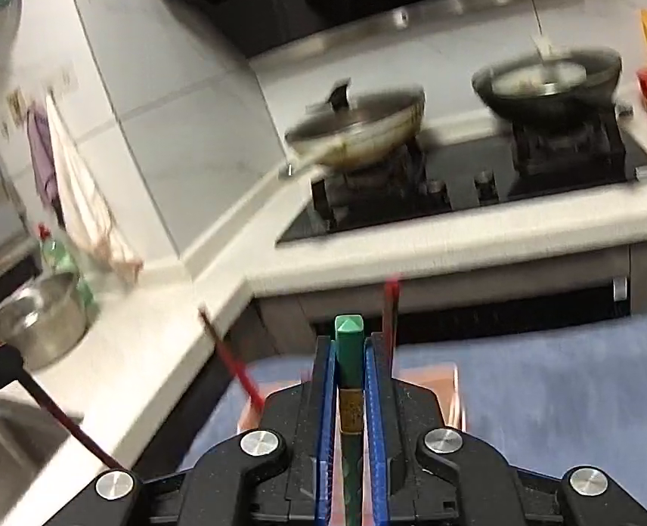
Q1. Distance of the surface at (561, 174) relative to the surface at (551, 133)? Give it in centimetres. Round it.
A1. roughly 12 cm

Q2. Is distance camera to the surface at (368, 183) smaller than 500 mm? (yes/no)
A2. No

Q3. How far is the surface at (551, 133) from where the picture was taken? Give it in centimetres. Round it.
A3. That's 83 cm.

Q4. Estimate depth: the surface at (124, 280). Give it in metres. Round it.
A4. The surface at (124, 280) sits about 1.00 m away.

